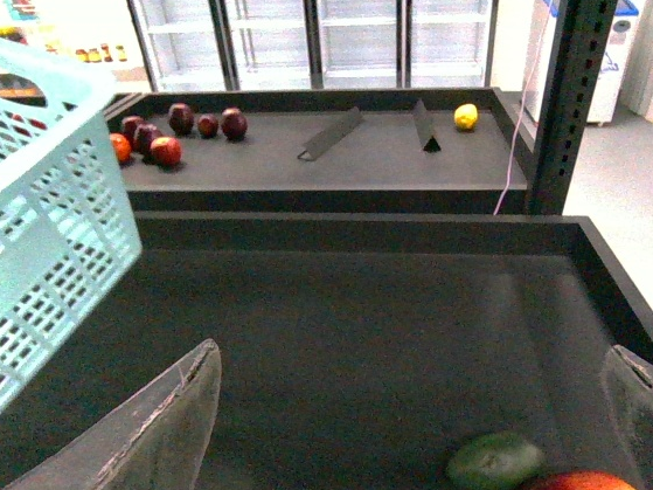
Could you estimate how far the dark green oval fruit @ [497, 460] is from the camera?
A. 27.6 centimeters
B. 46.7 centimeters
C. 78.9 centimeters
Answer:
B. 46.7 centimeters
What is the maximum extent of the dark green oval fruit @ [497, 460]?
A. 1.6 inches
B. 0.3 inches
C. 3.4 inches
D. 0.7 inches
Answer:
C. 3.4 inches
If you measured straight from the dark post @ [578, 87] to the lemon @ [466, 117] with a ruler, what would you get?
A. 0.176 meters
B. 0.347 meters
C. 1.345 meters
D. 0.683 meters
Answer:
D. 0.683 meters
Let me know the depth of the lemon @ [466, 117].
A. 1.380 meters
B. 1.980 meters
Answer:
A. 1.380 meters
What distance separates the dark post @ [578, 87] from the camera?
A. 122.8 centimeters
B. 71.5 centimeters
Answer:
B. 71.5 centimeters
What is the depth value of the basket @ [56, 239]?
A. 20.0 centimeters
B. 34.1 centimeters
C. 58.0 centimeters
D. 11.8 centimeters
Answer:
B. 34.1 centimeters
